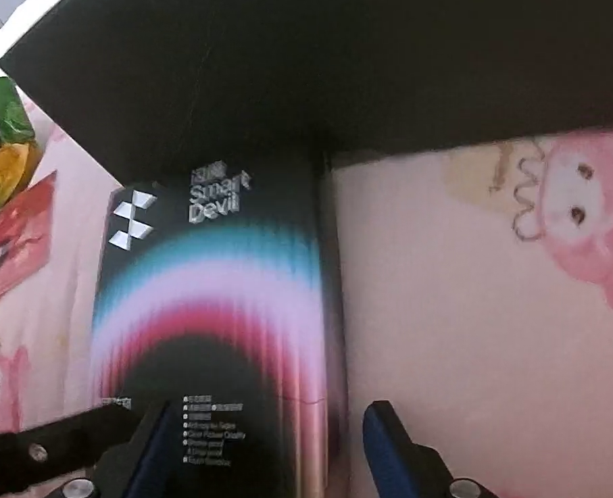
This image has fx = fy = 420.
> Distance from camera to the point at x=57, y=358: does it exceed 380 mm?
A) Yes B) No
B
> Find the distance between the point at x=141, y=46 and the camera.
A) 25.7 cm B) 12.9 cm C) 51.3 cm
B
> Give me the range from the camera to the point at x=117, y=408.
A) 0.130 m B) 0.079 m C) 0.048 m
A
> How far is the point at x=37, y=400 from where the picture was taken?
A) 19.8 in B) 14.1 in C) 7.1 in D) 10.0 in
C
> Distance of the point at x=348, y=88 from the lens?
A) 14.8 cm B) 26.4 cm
A
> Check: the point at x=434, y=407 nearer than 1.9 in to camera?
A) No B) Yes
A
